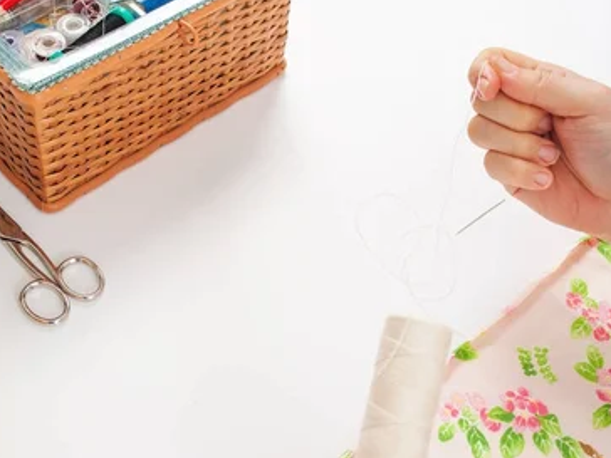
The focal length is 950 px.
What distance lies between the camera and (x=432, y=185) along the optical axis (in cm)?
88

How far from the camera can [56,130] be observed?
29.1 inches

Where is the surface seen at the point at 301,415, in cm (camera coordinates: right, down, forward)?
(0, 14, 72)

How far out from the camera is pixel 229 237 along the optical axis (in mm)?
808

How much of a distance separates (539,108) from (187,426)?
1.21ft

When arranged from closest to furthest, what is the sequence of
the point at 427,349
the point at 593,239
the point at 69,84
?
the point at 427,349
the point at 69,84
the point at 593,239

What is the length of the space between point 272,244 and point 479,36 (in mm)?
380

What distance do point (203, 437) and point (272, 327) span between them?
11cm

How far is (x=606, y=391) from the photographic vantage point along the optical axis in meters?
0.76

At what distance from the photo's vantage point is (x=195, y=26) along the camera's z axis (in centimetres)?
79

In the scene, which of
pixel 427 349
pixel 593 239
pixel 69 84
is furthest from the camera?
pixel 593 239

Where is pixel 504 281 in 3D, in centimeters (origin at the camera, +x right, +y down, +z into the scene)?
(17, 4, 83)

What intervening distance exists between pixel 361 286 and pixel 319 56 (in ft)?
0.95

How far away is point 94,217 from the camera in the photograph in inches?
31.8

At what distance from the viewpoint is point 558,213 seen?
0.83 metres

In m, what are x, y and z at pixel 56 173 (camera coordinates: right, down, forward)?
(-0.21, -0.05, 0.78)

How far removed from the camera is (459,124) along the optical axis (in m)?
0.94

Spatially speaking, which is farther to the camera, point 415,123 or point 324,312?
point 415,123

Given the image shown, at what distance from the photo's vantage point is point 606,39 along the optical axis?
1.05 meters

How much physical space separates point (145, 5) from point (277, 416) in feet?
1.21

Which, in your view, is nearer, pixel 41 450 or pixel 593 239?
pixel 41 450

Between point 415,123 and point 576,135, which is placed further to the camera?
point 415,123

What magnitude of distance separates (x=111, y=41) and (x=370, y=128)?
11.0 inches
